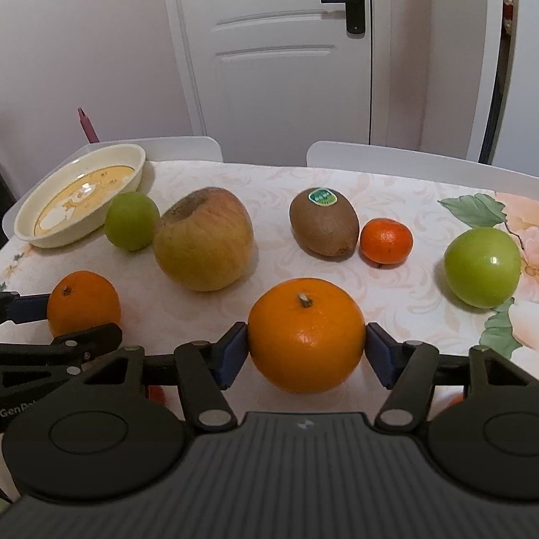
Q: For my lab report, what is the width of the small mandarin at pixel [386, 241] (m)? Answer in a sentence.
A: The estimated width of the small mandarin at pixel [386, 241] is 0.038 m.
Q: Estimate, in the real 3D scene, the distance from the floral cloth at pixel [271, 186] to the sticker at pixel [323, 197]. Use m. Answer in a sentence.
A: The distance of the floral cloth at pixel [271, 186] from the sticker at pixel [323, 197] is about 0.096 m.
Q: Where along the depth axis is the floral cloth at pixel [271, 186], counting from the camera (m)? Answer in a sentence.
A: The distance between the camera and the floral cloth at pixel [271, 186] comes out to 0.307 m.
